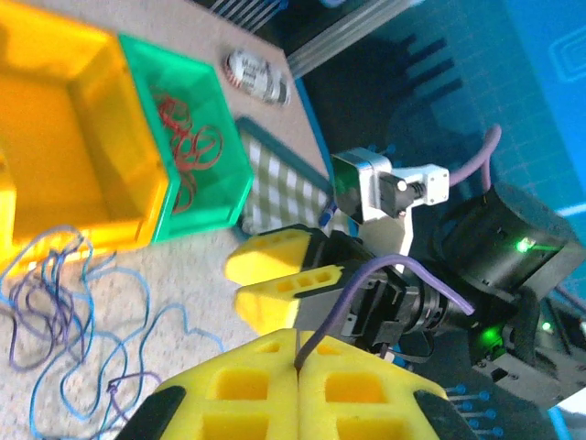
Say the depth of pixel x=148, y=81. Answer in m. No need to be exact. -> 0.38 m
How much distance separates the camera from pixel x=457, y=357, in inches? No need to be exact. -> 29 in
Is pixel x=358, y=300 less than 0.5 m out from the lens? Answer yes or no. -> yes
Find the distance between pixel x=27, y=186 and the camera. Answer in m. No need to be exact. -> 0.28 m
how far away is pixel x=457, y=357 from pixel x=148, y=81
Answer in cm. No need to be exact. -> 74 cm
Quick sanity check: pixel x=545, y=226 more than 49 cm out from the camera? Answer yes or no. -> no
